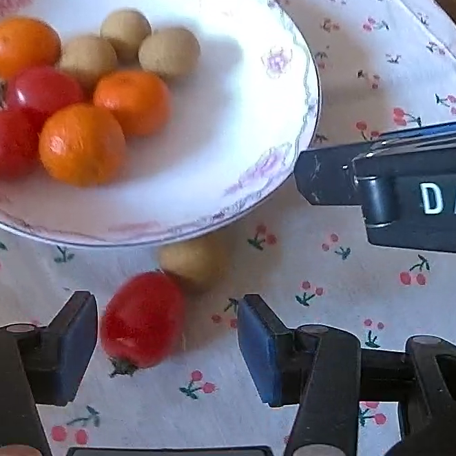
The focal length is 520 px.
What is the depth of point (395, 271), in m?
0.219
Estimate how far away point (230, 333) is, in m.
0.200
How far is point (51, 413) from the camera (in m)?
0.176
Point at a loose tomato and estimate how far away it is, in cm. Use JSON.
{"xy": [142, 321], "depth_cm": 17.6}
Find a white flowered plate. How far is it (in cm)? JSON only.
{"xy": [242, 107], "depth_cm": 24.8}
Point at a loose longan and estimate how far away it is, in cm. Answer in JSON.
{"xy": [195, 260], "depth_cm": 19.5}
